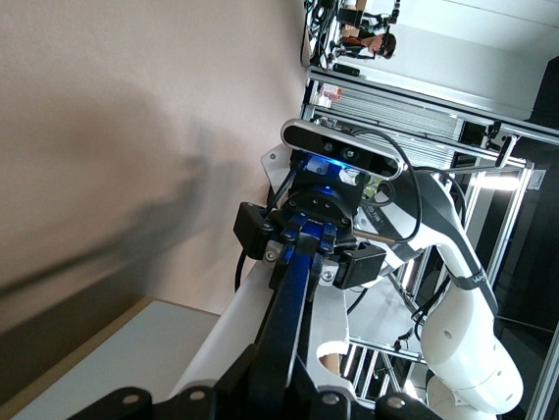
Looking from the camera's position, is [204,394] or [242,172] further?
[242,172]

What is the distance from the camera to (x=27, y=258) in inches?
8.80

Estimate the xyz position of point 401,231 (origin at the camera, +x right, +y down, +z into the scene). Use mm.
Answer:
(159, 28, 489)

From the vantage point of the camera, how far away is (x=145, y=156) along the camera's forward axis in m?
0.336

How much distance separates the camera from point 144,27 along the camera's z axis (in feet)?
0.938

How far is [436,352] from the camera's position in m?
0.570

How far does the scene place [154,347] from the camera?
0.316 metres

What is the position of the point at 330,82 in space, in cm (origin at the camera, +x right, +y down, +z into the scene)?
(19.3, -47.3, 142.2)

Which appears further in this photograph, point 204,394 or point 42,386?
point 42,386

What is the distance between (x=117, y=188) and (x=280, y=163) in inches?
5.87

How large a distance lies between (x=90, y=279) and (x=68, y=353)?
0.057 metres

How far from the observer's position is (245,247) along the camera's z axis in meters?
0.276

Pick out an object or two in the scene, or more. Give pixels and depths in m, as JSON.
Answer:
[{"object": "handle", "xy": [294, 296], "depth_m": 0.171}]

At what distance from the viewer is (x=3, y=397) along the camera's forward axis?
0.231 meters

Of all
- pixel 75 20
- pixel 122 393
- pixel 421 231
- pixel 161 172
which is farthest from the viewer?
pixel 421 231

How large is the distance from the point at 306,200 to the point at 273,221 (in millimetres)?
41

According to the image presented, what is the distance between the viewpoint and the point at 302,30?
1057mm

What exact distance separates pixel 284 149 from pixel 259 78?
1.179 ft
